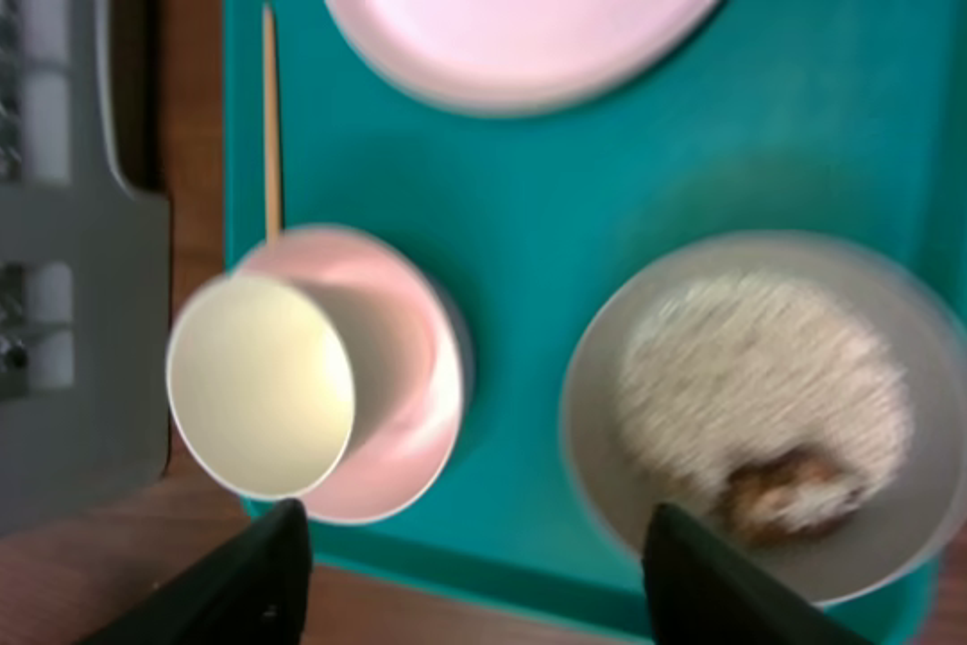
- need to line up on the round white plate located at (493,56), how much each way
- right 0.6 centimeters, up 7.1 centimeters
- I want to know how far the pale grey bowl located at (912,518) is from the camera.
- about 18.1 centimeters
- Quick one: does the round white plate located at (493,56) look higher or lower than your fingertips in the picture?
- higher
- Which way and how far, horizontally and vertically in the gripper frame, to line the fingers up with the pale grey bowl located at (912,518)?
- right 13.7 centimeters, down 6.1 centimeters
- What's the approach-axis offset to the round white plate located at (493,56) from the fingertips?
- about 19.0 centimeters
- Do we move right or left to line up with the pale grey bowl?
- right
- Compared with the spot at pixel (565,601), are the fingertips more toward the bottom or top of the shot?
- top
